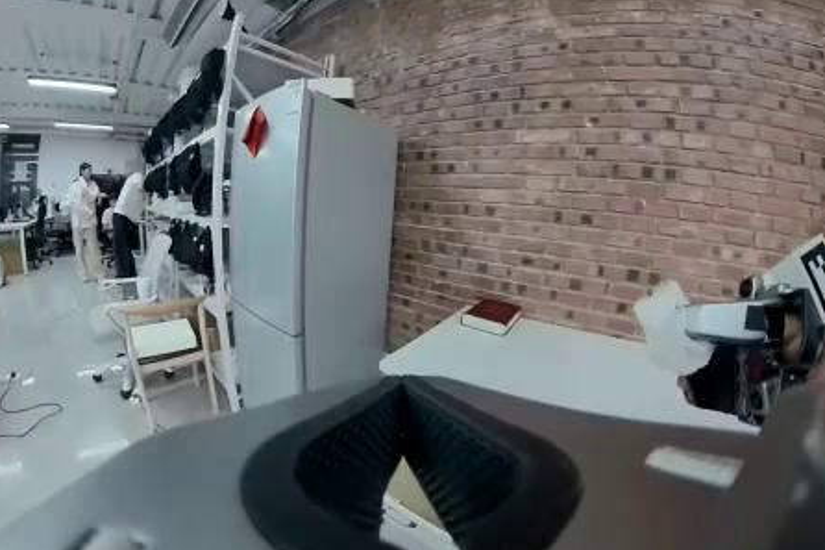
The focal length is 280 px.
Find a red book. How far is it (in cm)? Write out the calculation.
Position in the image: (492, 317)
Endpoints: (470, 309), (515, 322)
Size in the image = sqrt((515 - 470)^2 + (322 - 309)^2) = 47 px
Physical size: about 16.2 cm
Distance from the camera = focal length * physical size / size in the image = 280 * 16.2 / 47 = 96.5 cm
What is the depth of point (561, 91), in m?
0.892
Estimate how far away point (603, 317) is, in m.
0.857
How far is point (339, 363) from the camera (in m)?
1.103
